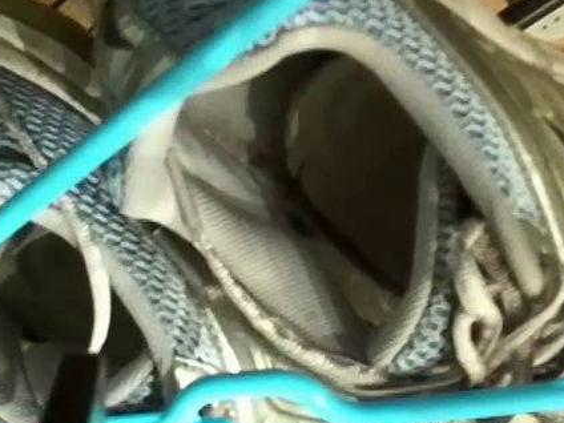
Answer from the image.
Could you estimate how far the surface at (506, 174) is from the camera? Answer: Approximately 22.8 centimeters.
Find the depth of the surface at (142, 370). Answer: Roughly 24.8 centimeters from the viewpoint.
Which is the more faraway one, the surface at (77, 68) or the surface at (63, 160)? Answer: Farther: the surface at (77, 68)
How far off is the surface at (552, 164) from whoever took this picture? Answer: The surface at (552, 164) sits about 25.1 centimeters away.
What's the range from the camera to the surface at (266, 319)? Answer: It's about 23.9 centimeters away.
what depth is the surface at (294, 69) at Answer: The depth is 27.3 centimeters.
